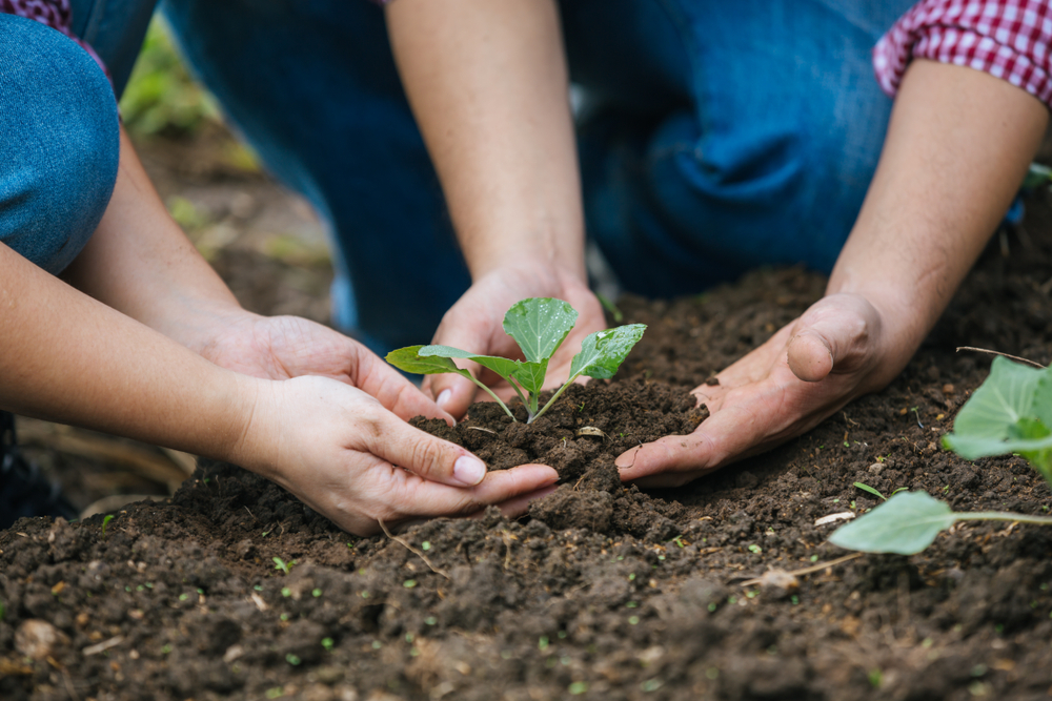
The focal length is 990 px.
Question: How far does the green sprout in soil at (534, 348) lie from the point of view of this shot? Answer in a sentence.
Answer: I'd estimate 54.0 centimeters.

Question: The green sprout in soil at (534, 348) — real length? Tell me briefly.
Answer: About 13.8 centimeters, I think.

